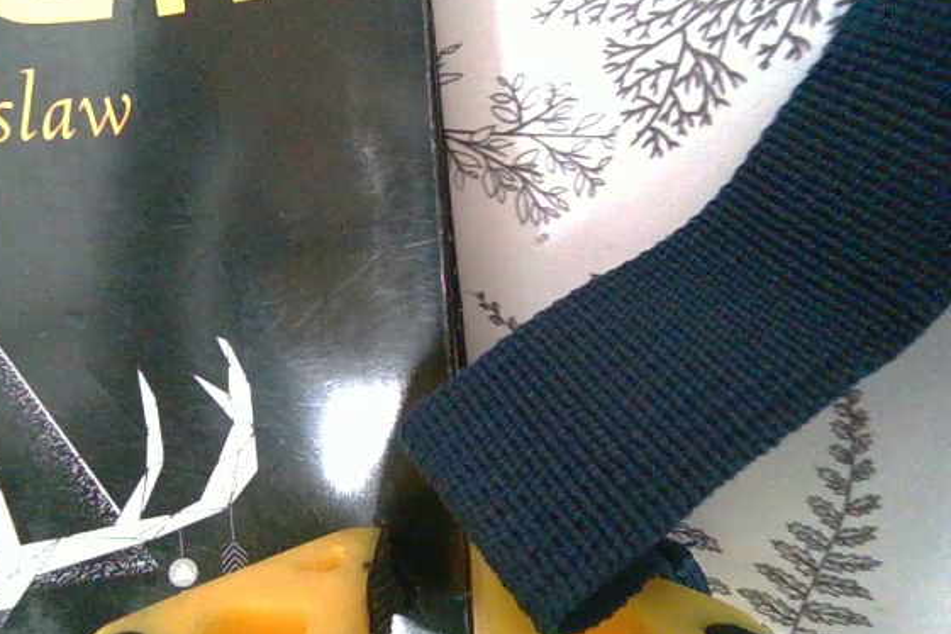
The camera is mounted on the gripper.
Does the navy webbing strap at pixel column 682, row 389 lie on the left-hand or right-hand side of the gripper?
right
